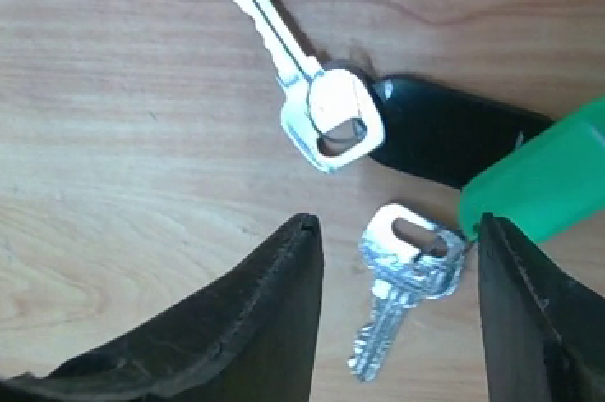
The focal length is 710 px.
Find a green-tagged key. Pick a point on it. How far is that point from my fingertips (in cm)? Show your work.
Where the fingertips would meet: pixel (372, 232), depth: about 14.9 cm
Green-tagged key: pixel (599, 151), depth: about 14.0 cm
Ahead = object depth - fingertip depth = 14.0 - 14.9 = -0.9 cm
Right of the fingertips: about 4.5 cm
Down from the fingertips: about -1.7 cm
Straight-line distance = sqrt(ahead^2 + right^2 + down^2) = sqrt((-0.9)^2 + 4.5^2 + (-1.7)^2) = 4.9 cm
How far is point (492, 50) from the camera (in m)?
0.15
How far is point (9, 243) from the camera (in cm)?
20.1
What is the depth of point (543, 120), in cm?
14.9
